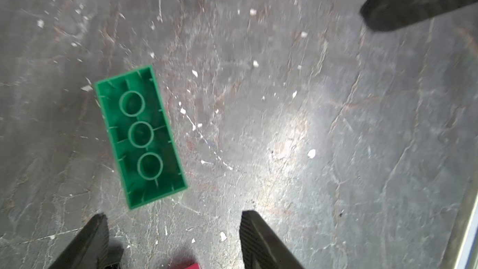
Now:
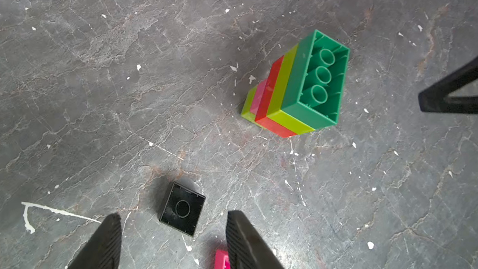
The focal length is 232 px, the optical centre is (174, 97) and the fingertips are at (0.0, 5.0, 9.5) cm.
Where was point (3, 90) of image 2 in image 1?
out of view
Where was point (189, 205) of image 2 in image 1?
out of view
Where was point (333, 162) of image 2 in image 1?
[241, 101]
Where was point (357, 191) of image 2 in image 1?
[279, 111]
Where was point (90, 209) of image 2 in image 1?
out of view
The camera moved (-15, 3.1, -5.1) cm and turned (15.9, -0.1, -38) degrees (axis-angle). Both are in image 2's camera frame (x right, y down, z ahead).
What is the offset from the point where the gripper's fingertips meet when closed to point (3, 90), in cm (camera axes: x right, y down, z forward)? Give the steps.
In image 1: out of view, so can't triangulate
Estimated depth: about 21.8 cm
Right of the camera = (x - centre x) * depth / focal length = (3 - 174) * 21.8 / 232 = -16.1 cm
Down from the camera = (y - centre y) * depth / focal length = (90 - 97) * 21.8 / 232 = -0.7 cm
From the fingertips = (right, down, depth) - fingertips = (-16.1, -0.7, 21.8) - (0.0, 5.0, 9.5) = (-16.1, -5.7, 12.3) cm
Between the fingers? no
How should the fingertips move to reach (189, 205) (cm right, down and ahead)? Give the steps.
In image 1: out of view, so can't triangulate
Estimated depth: about 19.9 cm
Right of the camera: about 1.3 cm
Down from the camera: about 8.7 cm
From the fingertips = (right, down, depth) - fingertips = (1.3, 8.7, 19.9) - (0.0, 5.0, 9.5) = (1.3, 3.7, 10.4) cm
Between the fingers? no
